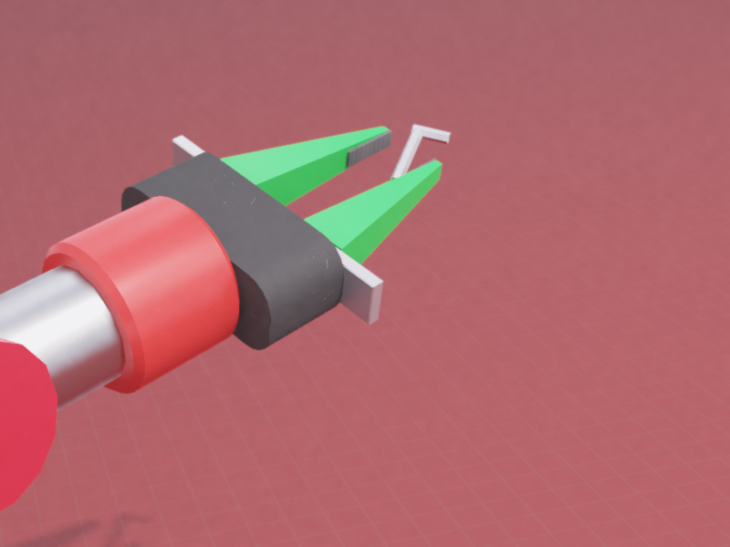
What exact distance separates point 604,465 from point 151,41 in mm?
2056

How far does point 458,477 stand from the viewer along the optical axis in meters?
1.00

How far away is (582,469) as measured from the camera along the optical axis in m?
1.01

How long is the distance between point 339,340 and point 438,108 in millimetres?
985

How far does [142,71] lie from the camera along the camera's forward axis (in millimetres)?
2545

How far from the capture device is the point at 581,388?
45.13 inches

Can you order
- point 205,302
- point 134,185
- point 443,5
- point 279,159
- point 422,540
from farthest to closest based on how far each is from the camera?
point 443,5
point 422,540
point 279,159
point 134,185
point 205,302

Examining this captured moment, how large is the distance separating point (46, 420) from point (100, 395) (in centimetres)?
70.1

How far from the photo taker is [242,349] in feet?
4.10

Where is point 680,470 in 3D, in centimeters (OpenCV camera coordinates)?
(23.8, 14.9, 100.4)

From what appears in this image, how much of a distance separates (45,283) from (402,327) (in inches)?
32.06

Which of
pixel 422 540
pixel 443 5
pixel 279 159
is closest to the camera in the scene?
pixel 279 159

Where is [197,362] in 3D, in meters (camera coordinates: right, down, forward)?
(-0.154, 0.082, 1.224)

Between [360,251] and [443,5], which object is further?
[443,5]

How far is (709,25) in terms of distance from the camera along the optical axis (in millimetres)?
2848

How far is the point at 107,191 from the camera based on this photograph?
176.8 cm

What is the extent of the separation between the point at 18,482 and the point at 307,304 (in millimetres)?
131

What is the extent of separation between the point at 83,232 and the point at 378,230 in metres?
0.13

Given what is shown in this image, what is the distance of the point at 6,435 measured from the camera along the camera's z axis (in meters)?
0.46

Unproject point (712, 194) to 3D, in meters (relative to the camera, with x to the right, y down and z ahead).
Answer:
(0.436, -0.099, 1.675)

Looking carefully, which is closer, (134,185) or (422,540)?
(134,185)

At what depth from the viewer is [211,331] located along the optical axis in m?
0.52
